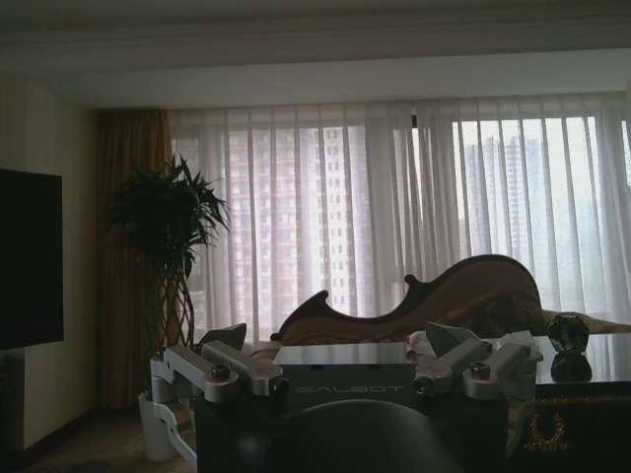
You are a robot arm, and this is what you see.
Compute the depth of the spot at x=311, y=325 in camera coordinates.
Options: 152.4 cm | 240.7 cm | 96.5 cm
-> 240.7 cm
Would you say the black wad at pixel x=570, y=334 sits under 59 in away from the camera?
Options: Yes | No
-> Yes
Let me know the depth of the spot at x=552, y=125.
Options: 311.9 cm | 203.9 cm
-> 311.9 cm
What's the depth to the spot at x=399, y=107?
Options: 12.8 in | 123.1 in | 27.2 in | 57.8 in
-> 123.1 in
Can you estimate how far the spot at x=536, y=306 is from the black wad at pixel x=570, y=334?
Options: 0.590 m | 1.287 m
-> 1.287 m
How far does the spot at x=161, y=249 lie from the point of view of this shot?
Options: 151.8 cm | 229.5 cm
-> 229.5 cm
